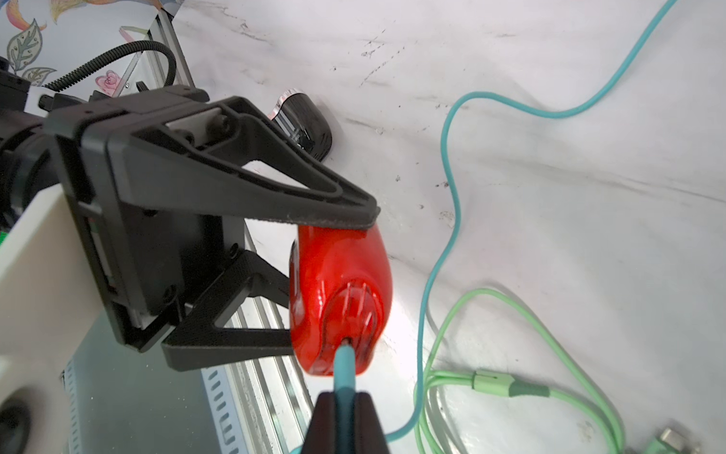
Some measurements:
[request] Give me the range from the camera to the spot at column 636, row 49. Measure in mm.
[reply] 197 mm
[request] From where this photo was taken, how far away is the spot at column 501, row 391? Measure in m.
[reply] 0.199 m
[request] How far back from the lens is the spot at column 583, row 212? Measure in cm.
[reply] 20.1 cm
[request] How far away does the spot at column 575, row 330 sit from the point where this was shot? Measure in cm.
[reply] 19.5 cm
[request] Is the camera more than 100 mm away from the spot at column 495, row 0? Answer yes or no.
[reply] yes
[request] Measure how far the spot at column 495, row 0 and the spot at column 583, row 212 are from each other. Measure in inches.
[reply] 6.2 in
